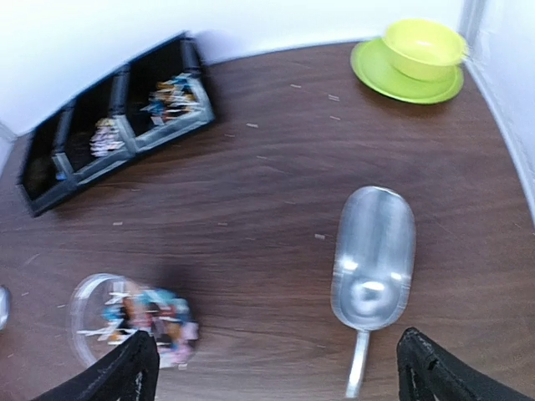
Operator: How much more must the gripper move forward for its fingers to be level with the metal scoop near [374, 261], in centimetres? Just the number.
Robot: 10.2
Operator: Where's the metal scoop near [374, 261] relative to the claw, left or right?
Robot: right
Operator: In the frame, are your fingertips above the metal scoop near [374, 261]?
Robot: no
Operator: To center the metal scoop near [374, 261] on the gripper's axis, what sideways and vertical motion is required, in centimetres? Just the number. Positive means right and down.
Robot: 7.5, 3.6
